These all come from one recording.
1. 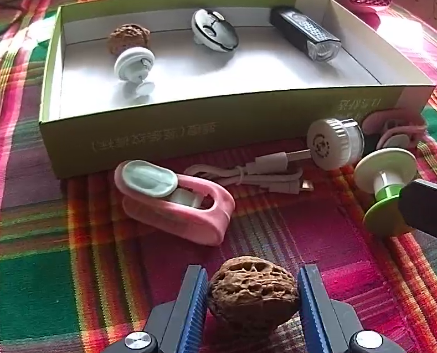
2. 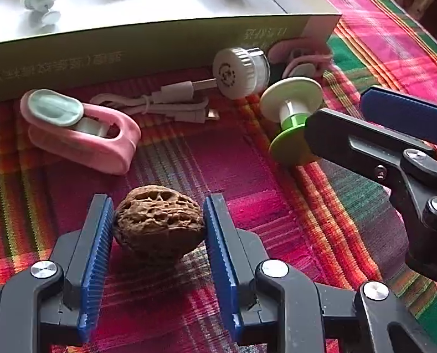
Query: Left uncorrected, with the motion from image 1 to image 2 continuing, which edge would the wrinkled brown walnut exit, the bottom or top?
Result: Top.
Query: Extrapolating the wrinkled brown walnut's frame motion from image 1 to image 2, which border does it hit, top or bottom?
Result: Top.
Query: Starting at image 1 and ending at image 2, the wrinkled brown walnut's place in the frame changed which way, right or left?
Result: Left.
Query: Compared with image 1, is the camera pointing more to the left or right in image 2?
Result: Right.
